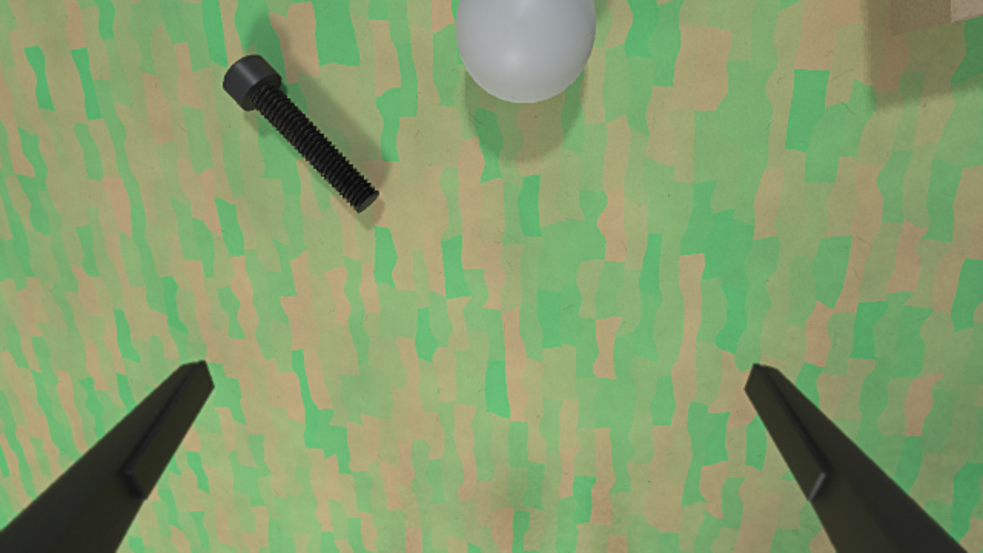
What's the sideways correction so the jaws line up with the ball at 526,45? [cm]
Right by 1.6 cm
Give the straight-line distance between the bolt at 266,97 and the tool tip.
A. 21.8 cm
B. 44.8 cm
A
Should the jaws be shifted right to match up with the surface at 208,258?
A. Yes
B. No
B
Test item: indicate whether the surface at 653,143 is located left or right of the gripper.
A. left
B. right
B
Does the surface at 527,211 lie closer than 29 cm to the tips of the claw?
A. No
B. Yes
B
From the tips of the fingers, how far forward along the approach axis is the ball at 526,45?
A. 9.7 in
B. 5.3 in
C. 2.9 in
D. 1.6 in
B
